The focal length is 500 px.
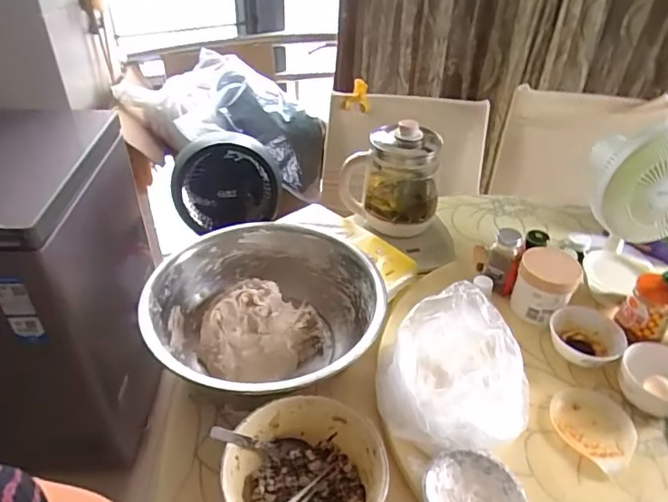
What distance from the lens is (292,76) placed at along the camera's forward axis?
1.993m

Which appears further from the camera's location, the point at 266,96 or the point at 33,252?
the point at 266,96

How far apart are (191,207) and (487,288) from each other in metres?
0.689

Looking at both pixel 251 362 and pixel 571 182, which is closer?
pixel 251 362

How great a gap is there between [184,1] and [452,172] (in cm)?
113.1

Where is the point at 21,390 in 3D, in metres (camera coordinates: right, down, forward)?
(-0.721, 0.322, 1.162)

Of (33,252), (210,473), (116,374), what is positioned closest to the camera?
(210,473)

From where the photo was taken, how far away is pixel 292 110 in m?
1.617

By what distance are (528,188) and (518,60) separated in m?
0.480

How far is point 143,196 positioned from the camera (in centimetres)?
170.5

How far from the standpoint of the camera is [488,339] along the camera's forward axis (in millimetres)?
733

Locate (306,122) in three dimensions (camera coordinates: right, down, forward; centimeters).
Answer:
(-8.7, -40.3, 158.7)

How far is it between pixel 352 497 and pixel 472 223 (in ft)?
2.540

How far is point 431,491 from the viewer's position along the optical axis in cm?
62.0

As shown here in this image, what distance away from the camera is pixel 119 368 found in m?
1.514

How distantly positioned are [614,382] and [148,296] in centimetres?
72.9

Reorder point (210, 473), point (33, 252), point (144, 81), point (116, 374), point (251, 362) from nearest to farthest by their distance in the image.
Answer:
point (210, 473), point (251, 362), point (33, 252), point (116, 374), point (144, 81)

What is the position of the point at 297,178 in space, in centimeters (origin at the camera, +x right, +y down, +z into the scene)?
(-11.3, -22.1, 155.0)

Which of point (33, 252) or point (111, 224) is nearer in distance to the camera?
point (33, 252)

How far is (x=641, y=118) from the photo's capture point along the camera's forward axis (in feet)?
4.766

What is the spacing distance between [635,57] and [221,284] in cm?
157.8

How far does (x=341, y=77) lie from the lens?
2063 mm

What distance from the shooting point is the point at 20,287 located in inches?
39.91
